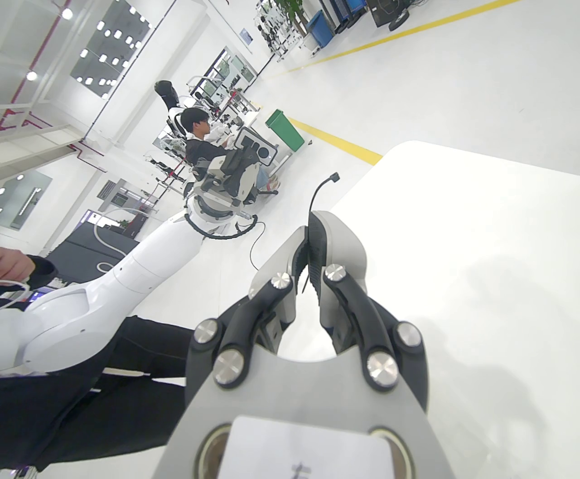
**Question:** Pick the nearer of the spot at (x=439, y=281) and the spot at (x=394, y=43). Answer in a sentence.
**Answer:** The nearer one is the spot at (x=439, y=281).

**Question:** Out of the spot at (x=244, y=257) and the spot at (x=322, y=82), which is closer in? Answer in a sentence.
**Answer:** The spot at (x=244, y=257) is closer to the camera.

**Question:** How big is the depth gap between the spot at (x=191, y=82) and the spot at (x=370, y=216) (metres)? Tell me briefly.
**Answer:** By about 5.23 m.

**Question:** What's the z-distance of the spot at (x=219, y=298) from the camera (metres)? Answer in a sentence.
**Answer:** The camera is 2.08 m from the spot at (x=219, y=298).

